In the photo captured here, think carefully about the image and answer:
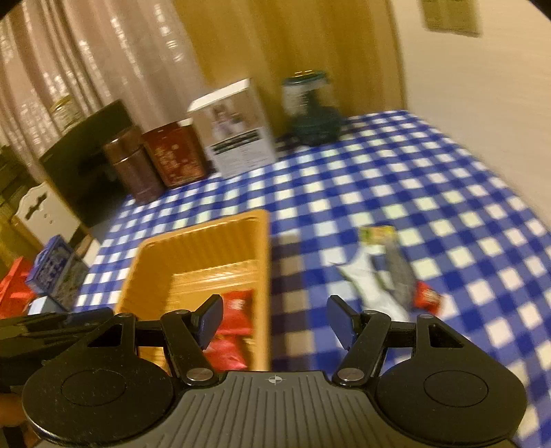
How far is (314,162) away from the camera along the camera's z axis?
511 millimetres

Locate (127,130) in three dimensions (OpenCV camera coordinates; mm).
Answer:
(-362, -268, 521)

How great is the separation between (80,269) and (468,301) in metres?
1.147

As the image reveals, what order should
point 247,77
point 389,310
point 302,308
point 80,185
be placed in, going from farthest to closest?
1. point 80,185
2. point 247,77
3. point 302,308
4. point 389,310

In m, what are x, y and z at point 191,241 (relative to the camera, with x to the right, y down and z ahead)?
(-0.122, 0.003, 0.364)

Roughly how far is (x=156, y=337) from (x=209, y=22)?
2.118 feet

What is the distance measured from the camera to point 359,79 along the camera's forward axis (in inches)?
21.64

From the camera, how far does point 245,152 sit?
534 millimetres

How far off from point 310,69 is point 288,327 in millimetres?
578

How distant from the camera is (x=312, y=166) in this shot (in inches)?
19.87

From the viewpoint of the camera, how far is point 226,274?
0.367 metres

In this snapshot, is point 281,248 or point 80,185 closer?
point 281,248

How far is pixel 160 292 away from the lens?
0.363 m

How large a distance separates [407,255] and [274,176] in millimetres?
315

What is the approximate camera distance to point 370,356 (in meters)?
0.063

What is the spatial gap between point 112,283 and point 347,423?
511 millimetres

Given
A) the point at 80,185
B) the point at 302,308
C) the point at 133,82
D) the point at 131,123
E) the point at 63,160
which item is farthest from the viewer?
the point at 133,82

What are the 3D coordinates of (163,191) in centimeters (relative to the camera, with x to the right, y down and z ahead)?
(-29.1, -12.3, 62.1)

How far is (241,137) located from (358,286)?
15.41 inches

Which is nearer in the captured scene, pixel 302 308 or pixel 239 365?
pixel 239 365

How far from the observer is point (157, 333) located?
8.0cm

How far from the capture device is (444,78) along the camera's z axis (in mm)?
375

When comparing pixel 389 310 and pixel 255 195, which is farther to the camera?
pixel 255 195
